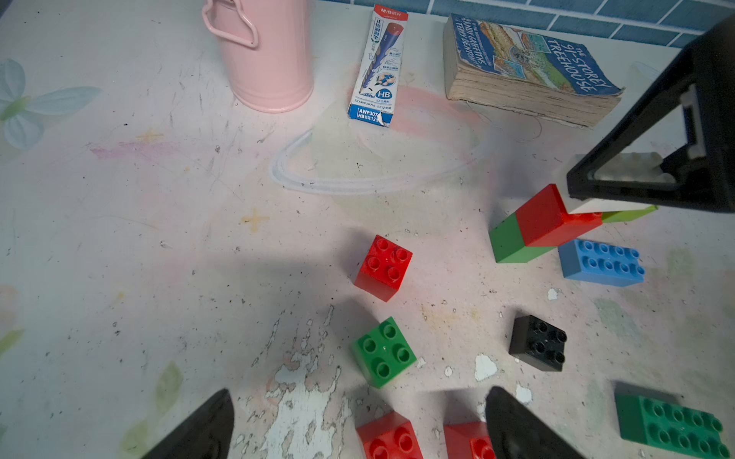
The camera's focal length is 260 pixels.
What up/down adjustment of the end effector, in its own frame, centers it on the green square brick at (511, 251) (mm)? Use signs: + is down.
21

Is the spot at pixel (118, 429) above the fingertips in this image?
no

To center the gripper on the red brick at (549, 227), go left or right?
right

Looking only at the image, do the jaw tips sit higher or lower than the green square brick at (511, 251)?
lower

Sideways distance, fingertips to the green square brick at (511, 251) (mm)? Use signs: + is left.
-137

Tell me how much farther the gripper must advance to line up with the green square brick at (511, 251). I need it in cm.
14.2

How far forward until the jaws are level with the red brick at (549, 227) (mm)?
115

